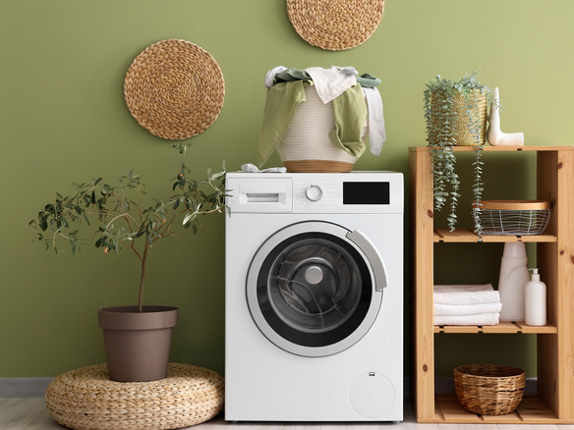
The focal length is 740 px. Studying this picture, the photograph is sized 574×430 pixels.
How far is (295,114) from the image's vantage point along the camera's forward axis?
2.66m

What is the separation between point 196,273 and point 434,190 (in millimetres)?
1064

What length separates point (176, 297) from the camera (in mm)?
3116

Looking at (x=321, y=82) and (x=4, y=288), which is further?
(x=4, y=288)

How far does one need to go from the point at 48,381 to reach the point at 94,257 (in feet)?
1.81

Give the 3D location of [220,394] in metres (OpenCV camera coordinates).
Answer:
(-0.24, 0.66, 2.72)

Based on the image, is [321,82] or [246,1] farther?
[246,1]

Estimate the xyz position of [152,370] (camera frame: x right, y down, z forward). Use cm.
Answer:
(-49, 56, 269)

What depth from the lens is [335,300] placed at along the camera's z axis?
261 cm

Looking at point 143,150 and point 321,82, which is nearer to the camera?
point 321,82

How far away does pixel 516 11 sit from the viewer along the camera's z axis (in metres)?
3.01

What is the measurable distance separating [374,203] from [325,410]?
0.75m

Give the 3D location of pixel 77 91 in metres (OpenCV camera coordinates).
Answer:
(-0.88, -0.52, 3.12)

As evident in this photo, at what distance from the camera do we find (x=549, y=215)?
2.73 meters

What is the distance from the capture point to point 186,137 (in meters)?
3.08

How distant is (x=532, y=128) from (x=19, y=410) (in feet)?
7.66

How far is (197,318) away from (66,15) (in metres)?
1.38

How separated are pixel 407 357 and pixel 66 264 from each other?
1485 mm

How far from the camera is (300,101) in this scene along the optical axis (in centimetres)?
261

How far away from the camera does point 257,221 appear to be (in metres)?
2.61

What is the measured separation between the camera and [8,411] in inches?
114
